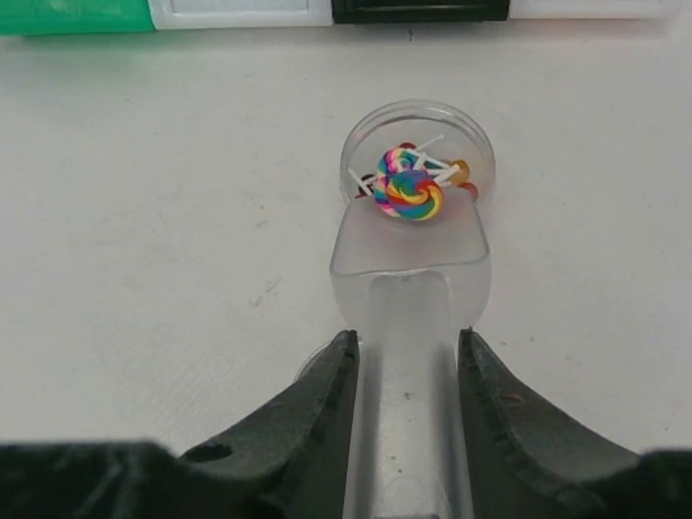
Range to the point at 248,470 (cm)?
6.3 cm
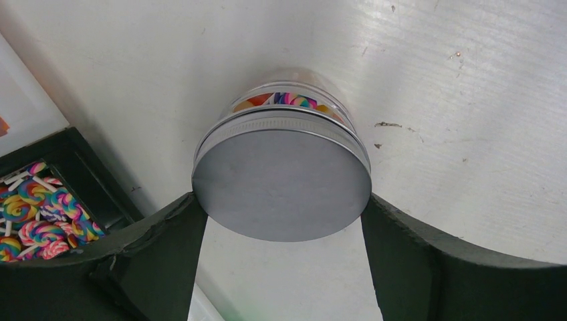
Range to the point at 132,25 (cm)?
18.9 cm
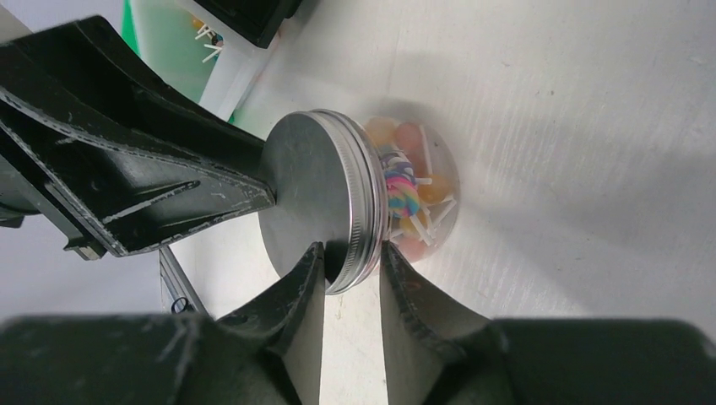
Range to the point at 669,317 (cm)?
11.8 cm
